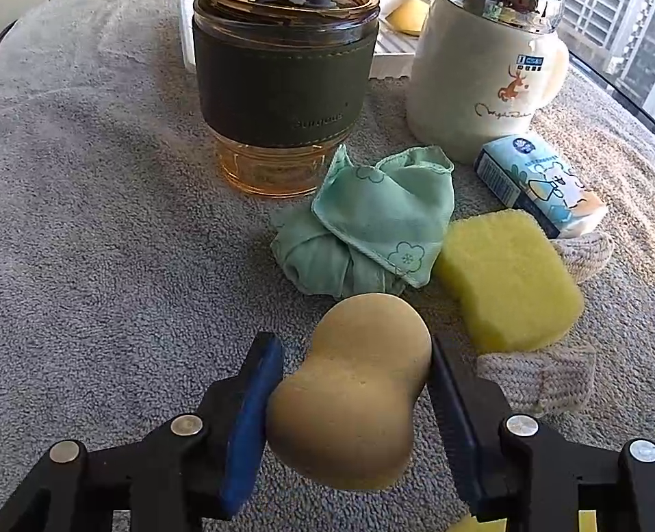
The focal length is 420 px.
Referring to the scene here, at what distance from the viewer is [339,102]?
181mm

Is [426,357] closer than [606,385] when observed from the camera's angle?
Yes

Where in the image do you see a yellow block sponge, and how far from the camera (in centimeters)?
(506, 290), 17.0 centimeters

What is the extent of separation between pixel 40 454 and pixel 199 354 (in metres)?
0.086

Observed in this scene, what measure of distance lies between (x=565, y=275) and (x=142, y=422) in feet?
0.631

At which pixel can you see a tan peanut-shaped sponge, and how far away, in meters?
(356,389), 0.093 meters

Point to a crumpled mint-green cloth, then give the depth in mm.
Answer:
(376,229), 156 mm

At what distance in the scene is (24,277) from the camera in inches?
7.02

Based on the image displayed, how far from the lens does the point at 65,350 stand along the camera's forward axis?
0.524 ft

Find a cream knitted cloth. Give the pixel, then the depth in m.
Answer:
(541, 383), 0.149 m

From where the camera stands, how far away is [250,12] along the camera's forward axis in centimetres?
14.0

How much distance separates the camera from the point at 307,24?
14.4 cm

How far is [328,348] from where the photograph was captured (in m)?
0.105

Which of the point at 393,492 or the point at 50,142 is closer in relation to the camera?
the point at 393,492

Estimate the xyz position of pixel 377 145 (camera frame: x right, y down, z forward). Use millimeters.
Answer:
(32, -77, 262)

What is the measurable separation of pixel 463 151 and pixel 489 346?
5.51 inches

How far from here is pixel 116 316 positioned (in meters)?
0.174

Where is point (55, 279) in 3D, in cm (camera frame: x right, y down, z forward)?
(-13.7, 0.9, 18.1)

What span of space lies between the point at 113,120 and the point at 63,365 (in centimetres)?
18.1

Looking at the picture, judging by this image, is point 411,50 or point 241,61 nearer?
point 241,61

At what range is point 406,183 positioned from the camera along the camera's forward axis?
16.5cm

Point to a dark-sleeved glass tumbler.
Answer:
[284, 74]
